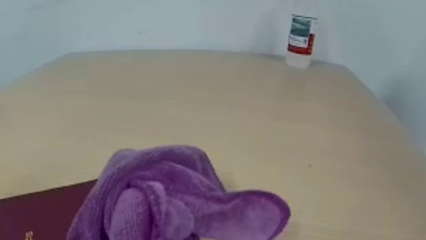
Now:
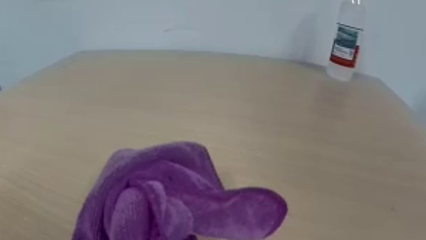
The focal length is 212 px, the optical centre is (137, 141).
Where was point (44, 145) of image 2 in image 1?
[24, 126]
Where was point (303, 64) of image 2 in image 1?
[266, 56]
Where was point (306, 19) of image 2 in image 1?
[266, 14]
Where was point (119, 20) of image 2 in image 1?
[100, 23]
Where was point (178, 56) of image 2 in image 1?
[150, 53]
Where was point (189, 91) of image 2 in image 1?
[148, 82]
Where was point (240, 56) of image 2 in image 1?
[207, 51]
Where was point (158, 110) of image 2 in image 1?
[117, 97]
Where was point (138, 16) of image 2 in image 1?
[116, 19]
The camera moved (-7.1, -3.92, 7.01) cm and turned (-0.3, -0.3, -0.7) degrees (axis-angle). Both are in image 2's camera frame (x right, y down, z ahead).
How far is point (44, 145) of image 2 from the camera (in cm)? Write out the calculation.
Match in image 1: (24, 126)
Lens distortion: too large to triangulate
Depth ≈ 29.8 cm
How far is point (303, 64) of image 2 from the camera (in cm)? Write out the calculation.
Match in image 1: (266, 56)
Lens distortion: too large to triangulate
Depth ≈ 49.0 cm
